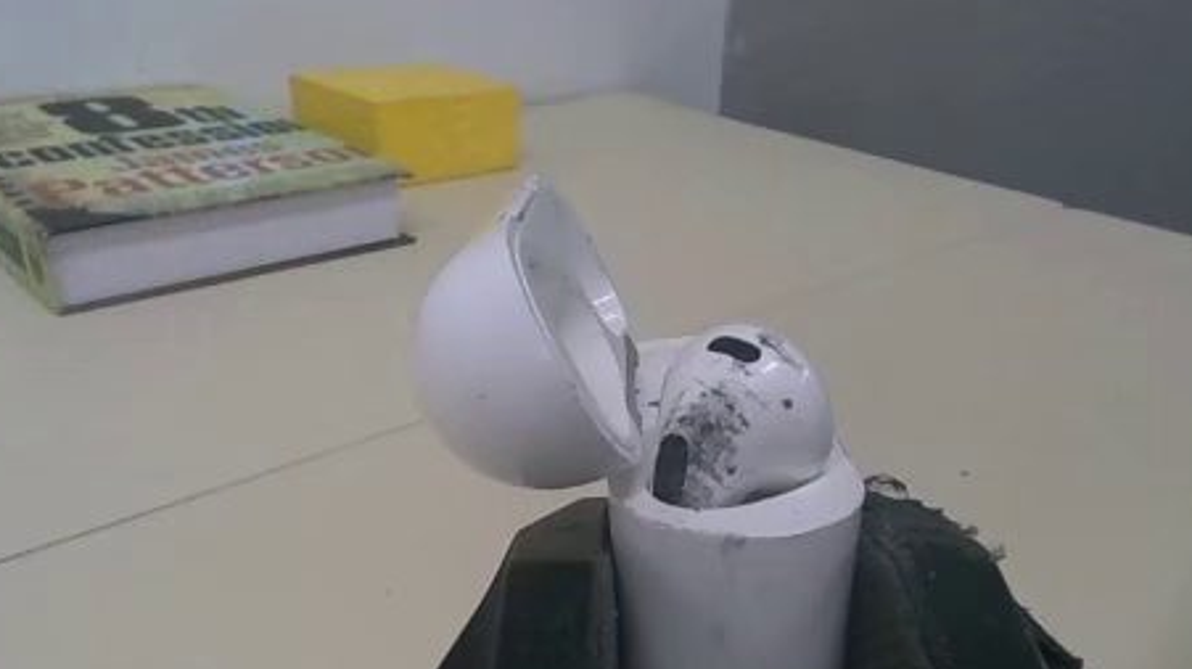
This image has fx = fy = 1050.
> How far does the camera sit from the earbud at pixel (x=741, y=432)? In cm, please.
8 cm
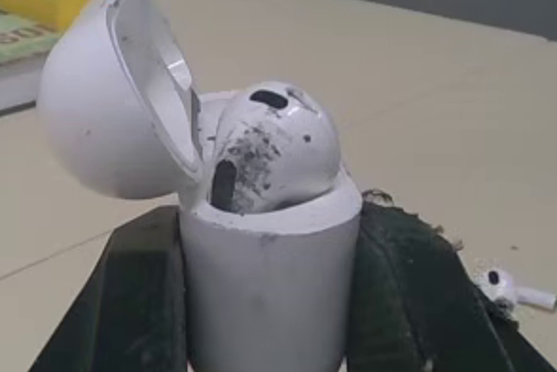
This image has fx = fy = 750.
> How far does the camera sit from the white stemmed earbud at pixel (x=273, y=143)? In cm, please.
8 cm
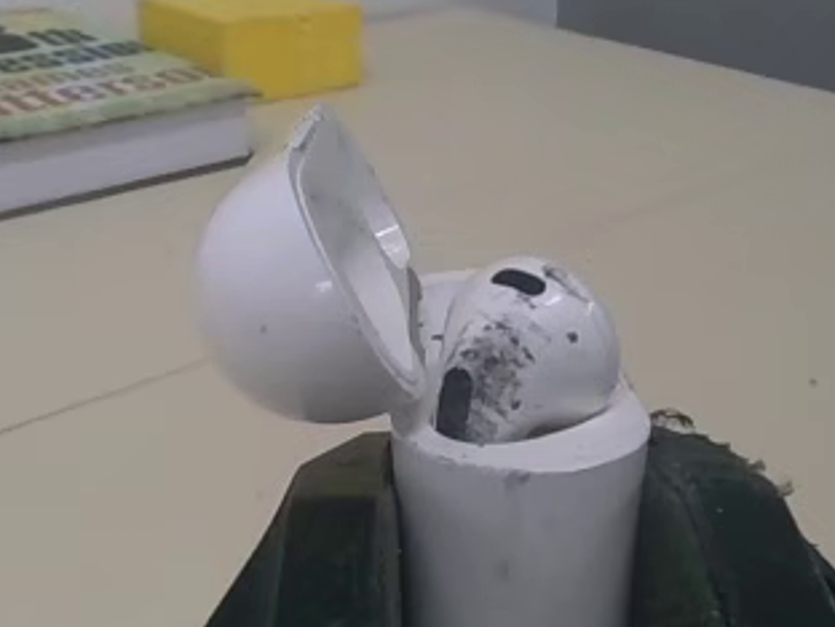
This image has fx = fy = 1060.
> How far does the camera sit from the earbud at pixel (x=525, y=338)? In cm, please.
8 cm
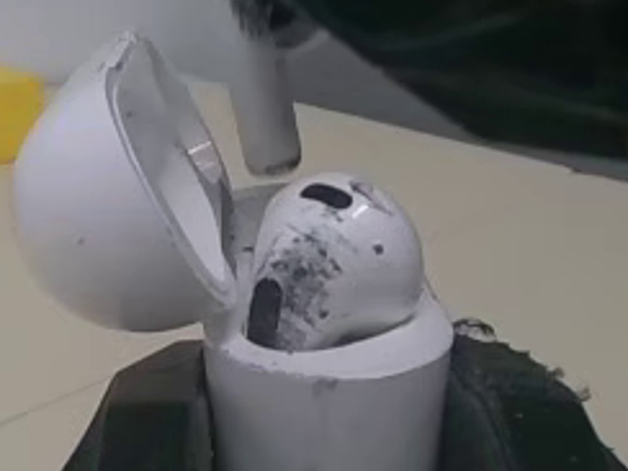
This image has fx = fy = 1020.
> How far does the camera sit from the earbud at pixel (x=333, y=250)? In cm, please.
7 cm
